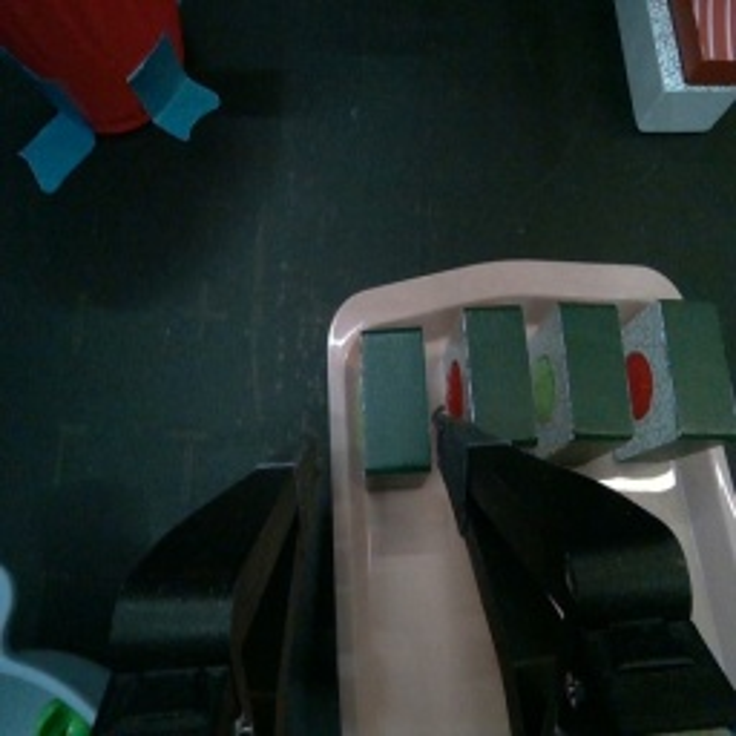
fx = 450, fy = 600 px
Find the depth of the pink tray at <401, 648>. Give it in cm. Answer in JSON.
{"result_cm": 16.1}

Which sits closer to the camera, the point at <104, 79> or the point at <550, 432>, in this frame? Answer in JSON.
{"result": "point at <550, 432>"}

Need to know the nearer one: the point at <70, 389> or the point at <671, 449>. Answer in JSON.
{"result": "point at <671, 449>"}

Work out how far the point at <340, 656> is from the pink tray at <401, 648>. Give it in cm. Answer in JSON.
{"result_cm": 2.3}

Camera-to-point at <346, 110> range (cm)? Answer in JSON.
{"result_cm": 21.2}

Estimate the distance between the camera and the point at <185, 631>. Give it in cm. Answer in JSON.
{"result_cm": 6.9}

So how far is the point at <346, 110> from the point at <550, 432> (cm)? Answer in JSON.
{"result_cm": 14.3}

